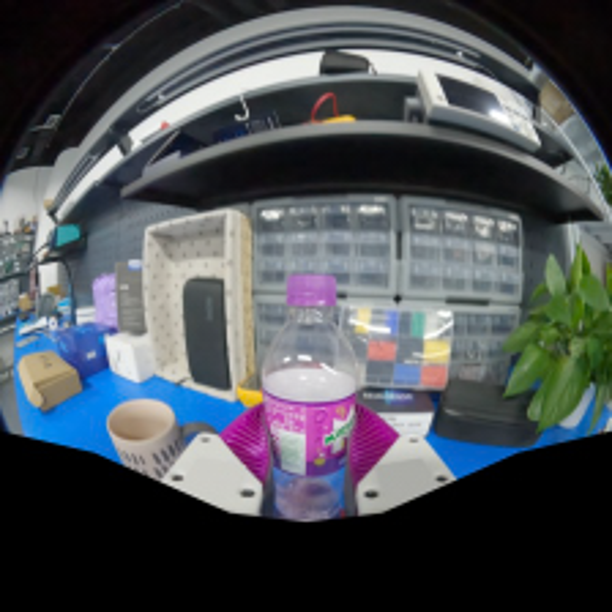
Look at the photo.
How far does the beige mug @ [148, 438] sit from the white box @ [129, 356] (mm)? 275
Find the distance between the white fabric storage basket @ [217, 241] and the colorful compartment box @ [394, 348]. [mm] 394
